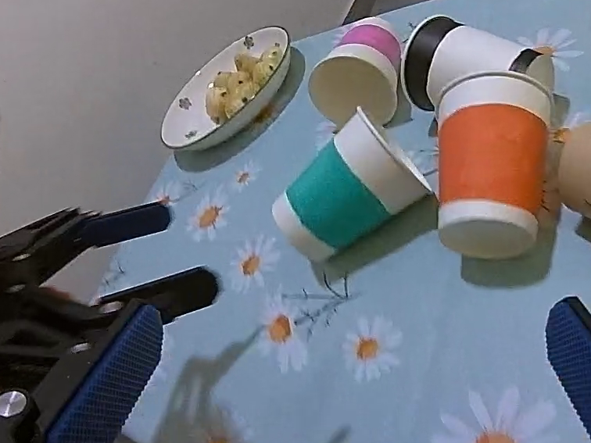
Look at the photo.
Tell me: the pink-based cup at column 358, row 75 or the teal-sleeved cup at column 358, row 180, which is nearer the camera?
the teal-sleeved cup
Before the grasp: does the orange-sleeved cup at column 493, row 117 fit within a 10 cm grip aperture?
yes
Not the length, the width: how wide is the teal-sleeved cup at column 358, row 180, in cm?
6 cm
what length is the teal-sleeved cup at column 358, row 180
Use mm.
95 mm
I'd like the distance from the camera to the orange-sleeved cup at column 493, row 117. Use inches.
10 in
